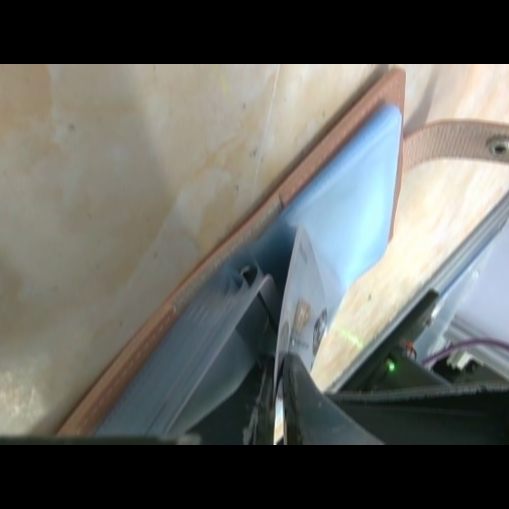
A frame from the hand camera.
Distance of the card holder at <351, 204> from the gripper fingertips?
Approx. 60 mm.
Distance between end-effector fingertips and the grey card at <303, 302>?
Approx. 23 mm.
